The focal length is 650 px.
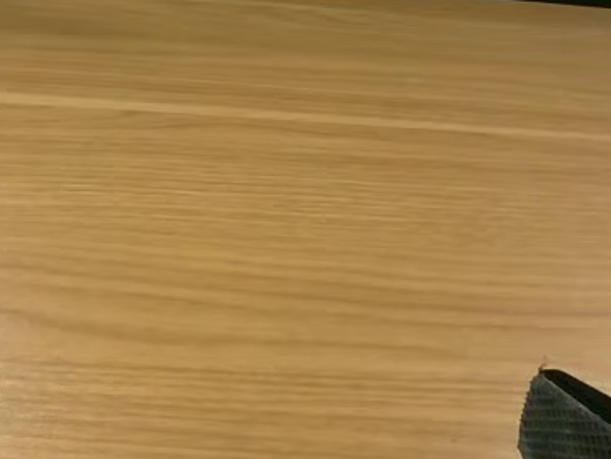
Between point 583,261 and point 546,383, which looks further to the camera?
point 583,261

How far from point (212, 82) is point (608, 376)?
0.285 m

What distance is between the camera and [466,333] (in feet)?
1.014

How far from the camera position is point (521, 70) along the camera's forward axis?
1.704ft

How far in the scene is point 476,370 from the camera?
0.295 metres

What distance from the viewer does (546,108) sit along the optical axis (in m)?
0.479

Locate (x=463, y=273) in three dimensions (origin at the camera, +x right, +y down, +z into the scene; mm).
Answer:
(77, 21, 338)

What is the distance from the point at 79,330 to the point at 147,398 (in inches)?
1.74

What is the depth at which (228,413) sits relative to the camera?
0.837 feet

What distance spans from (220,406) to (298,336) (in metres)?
0.050

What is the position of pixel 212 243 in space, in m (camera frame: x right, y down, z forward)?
(-0.047, 0.007, 0.322)

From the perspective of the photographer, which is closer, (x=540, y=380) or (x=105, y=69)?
(x=540, y=380)

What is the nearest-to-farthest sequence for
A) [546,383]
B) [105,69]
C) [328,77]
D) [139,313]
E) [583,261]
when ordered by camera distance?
[546,383]
[139,313]
[583,261]
[105,69]
[328,77]

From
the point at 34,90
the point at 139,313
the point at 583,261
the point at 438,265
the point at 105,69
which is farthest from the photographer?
the point at 105,69

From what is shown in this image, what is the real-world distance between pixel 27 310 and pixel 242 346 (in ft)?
0.309

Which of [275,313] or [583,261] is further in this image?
[583,261]

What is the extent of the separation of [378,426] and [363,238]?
0.351 feet

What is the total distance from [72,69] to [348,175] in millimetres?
203

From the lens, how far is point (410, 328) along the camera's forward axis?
305mm

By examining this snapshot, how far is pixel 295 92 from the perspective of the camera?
0.443 meters

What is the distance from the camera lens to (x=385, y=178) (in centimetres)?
38.6

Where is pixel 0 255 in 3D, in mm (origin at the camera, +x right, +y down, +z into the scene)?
(-143, 13, 289)

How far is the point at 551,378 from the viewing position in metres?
0.096
